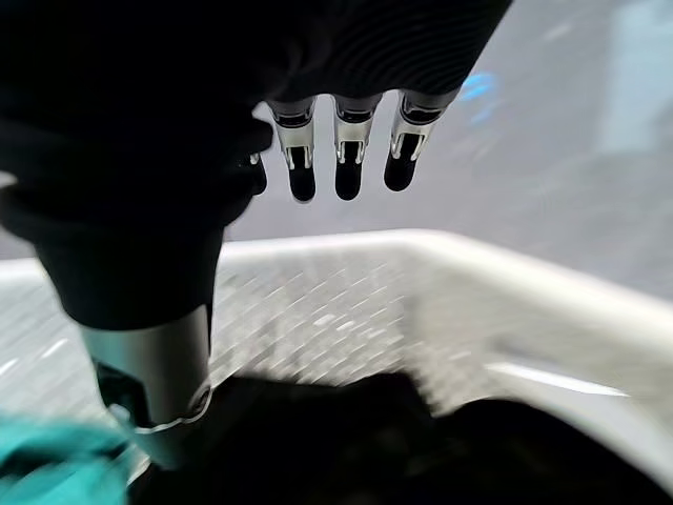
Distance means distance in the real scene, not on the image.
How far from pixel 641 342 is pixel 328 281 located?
0.17m

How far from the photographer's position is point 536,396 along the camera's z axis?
19.3cm

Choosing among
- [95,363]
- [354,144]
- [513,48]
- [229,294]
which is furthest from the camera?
[513,48]

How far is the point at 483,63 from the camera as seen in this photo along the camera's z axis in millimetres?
321

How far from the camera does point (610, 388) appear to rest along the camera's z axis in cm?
16.4

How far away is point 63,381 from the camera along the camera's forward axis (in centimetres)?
18.7

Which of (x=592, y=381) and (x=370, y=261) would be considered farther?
(x=370, y=261)

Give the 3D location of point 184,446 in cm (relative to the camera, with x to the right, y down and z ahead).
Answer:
(-3.3, 4.4, 8.2)

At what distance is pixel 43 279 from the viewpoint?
0.594ft

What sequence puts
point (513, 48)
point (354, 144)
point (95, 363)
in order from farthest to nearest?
point (513, 48)
point (354, 144)
point (95, 363)

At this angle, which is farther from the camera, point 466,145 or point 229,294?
point 466,145

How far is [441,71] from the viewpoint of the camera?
8.1cm

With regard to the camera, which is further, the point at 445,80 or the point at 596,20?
the point at 596,20

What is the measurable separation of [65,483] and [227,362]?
9.5cm

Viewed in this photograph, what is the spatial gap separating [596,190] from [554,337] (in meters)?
0.21

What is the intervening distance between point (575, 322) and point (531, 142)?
22.1cm

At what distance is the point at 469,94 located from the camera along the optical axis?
13.14 inches

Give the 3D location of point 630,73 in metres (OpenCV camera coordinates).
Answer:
(0.264, -0.165, 0.275)

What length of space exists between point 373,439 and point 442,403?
0.333 ft

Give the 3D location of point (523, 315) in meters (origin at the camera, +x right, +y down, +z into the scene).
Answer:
(0.122, 0.028, 0.198)

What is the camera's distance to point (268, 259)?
22.6 centimetres

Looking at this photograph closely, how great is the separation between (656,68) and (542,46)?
0.301ft

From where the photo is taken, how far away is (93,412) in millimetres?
193
